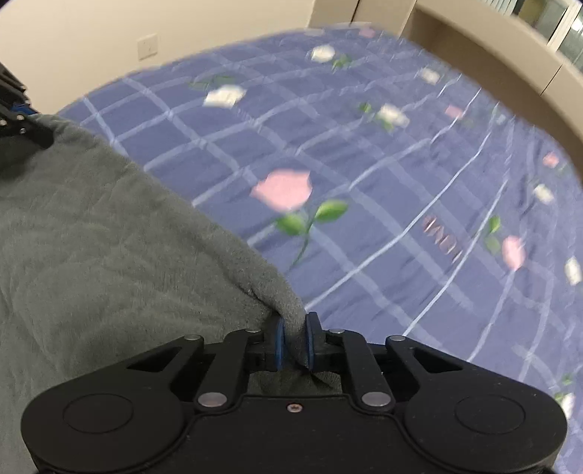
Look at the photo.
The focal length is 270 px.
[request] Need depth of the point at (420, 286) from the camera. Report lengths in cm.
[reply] 22.4 cm
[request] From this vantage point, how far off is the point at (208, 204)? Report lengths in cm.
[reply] 22.1 cm
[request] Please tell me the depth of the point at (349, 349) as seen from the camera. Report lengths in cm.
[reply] 8.2 cm
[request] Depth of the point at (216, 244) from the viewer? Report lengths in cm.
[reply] 15.3 cm
